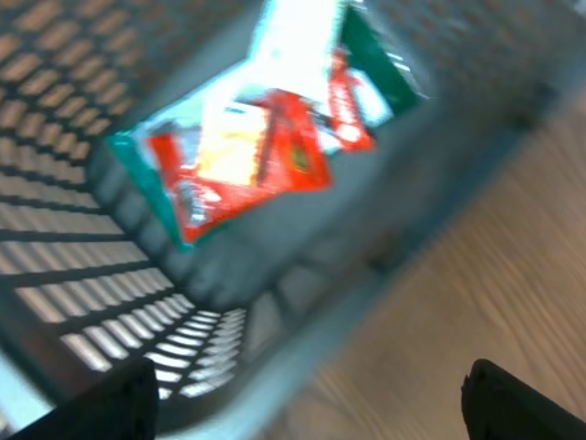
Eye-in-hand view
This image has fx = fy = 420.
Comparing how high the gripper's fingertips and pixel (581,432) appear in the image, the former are higher.
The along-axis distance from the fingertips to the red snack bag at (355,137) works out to 37.0cm.
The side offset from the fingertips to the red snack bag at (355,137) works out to 4.8cm to the right.
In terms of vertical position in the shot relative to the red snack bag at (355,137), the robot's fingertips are further down.
